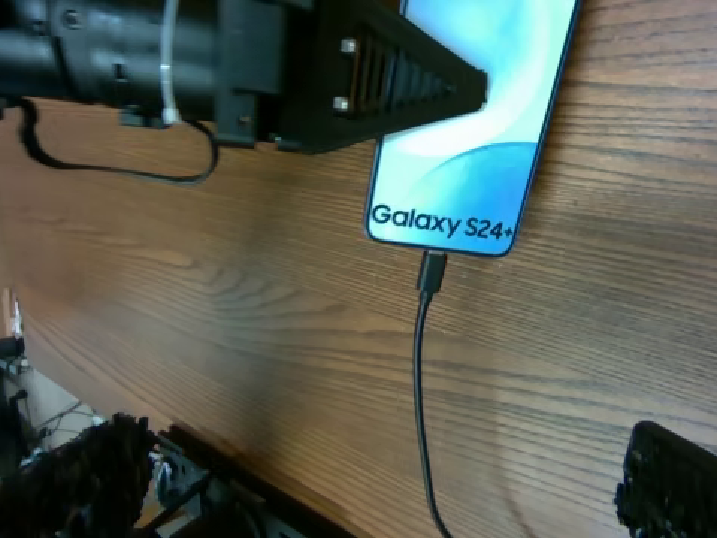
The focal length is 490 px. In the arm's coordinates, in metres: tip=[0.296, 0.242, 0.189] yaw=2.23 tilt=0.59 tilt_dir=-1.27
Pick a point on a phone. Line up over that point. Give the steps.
Phone: at (454, 165)
Where the gripper would land: (594, 261)
Gap right in the picture ≈ -0.049 m
Gap up in the picture ≈ 0.051 m
Picture right, in the arm's axes = (cos(yaw), sin(yaw)) = (cos(2.23), sin(2.23)) = (-0.612, 0.790)
Picture up, in the arm's axes = (-sin(yaw), cos(yaw)) = (-0.790, -0.612)
Move = gap right * picture right + gap up * picture up = -0.049 * (-0.612, 0.790) + 0.051 * (-0.790, -0.612) = (-0.010, -0.070) m
New position = tip + move = (0.296, 0.242) + (-0.010, -0.070) = (0.286, 0.172) m
Distance to move = sqrt((-0.010)^2 + (-0.070)^2) = 0.071 m
Already lined up (within 0.02 m)? 0.071 >= 0.02, so no
